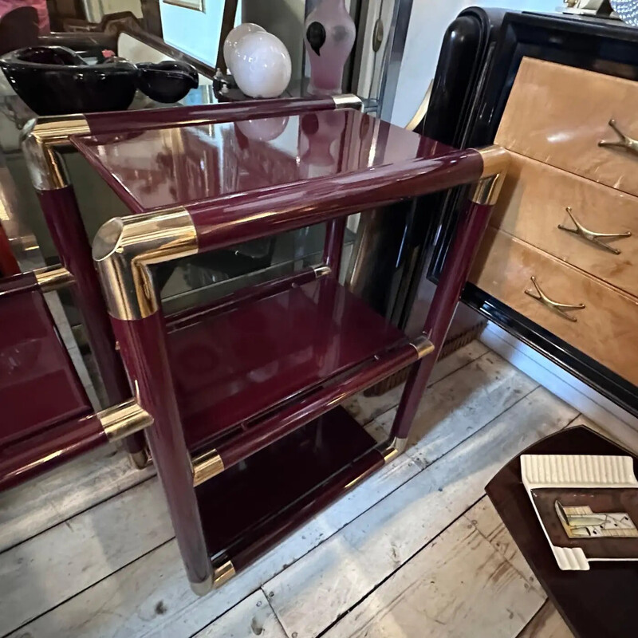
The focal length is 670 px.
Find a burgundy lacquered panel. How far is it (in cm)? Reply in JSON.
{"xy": [245, 154], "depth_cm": 98.5}
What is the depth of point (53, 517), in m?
1.318
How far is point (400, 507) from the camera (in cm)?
139.2
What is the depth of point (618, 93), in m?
0.973
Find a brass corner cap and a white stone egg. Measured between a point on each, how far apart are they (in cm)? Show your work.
Brass corner cap: pixel (138, 254), depth ≈ 76.2 cm
White stone egg: pixel (261, 65), depth ≈ 129.3 cm
Difference in the image plane ≈ 43.0 cm
Depth difference = 129.3 - 76.2 = 53.1 cm
Distance = sqrt(difference in the image plane^2 + depth difference^2) = sqrt(43.0^2 + 53.1^2) = 68.3 cm
